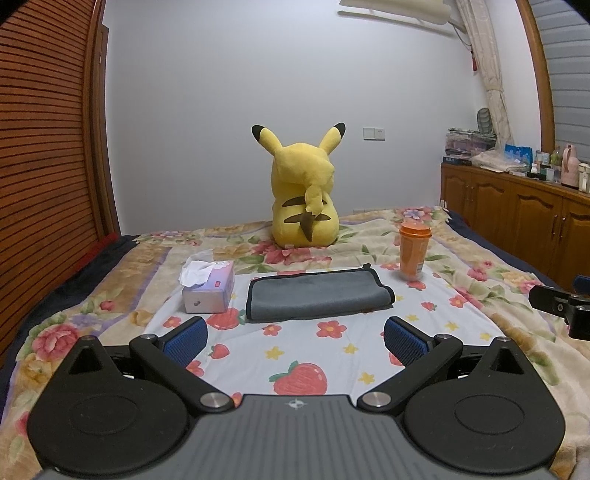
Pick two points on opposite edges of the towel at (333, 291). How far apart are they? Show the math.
True size: about 30.2 cm
Opposite edges: (246, 303), (386, 285)
Size in the image = sqrt((386 - 246)^2 + (303 - 285)^2) = 141 px
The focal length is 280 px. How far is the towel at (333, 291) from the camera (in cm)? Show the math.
Depth = focal length * true size / size in the image = 280 * 30.2 / 141 = 60.0 cm
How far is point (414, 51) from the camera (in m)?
1.540
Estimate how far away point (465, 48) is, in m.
1.496
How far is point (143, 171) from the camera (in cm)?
167.7
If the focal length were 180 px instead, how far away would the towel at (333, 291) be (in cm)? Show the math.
Depth = focal length * true size / size in the image = 180 * 30.2 / 141 = 38.6 cm
